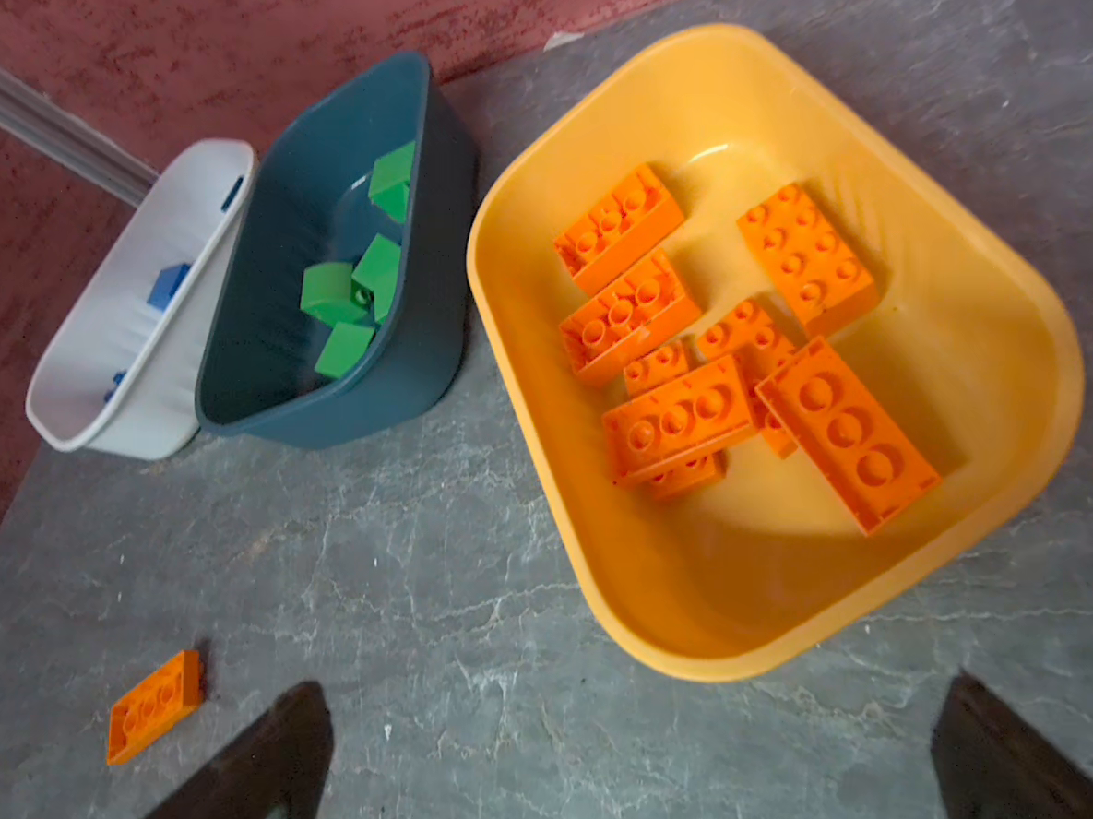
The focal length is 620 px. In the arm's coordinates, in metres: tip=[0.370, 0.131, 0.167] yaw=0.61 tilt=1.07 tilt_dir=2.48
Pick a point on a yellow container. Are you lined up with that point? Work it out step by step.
Yellow container: at (723, 576)
Going straight down, the gripper lands at: (833, 735)
Offset right in the image ≈ -0.033 m
Offset up in the image ≈ 0.052 m
Image right, in the arm's axes = (cos(yaw), sin(yaw)) = (cos(0.61), sin(0.61)) = (0.820, 0.573)
Image up, in the arm's axes = (-sin(yaw), cos(yaw)) = (-0.573, 0.820)
Move = offset right × image right + offset up × image up = -0.033 × (0.820, 0.573) + 0.052 × (-0.573, 0.820) = (-0.057, 0.024) m
Goal = tip + move = (0.370, 0.131) + (-0.057, 0.024) = (0.313, 0.155) m
Distance to move = √((-0.057)² + 0.024²) = 0.062 m
Lined up (within 0.02 m)? 0.062 ≥ 0.02, so no
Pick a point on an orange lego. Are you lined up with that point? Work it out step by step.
Orange lego: at (815, 396)
Going straight down, the gripper lands at: (833, 735)
Offset right in the image ≈ 0.017 m, ignoring height (the point only appears left of the landing spot because of the viewpoint)
Offset up in the image ≈ 0.105 m
Image right, in the arm's axes = (cos(yaw), sin(yaw)) = (cos(0.61), sin(0.61)) = (0.820, 0.573)
Image up, in the arm's axes = (-sin(yaw), cos(yaw)) = (-0.573, 0.820)
Move = offset right × image right + offset up × image up = 0.017 × (0.820, 0.573) + 0.105 × (-0.573, 0.820) = (-0.046, 0.096) m
Goal = tip + move = (0.370, 0.131) + (-0.046, 0.096) = (0.324, 0.227) m
Distance to move = √((-0.046)² + 0.096²) = 0.106 m
Lined up (within 0.02 m)? 0.106 ≥ 0.02, so no
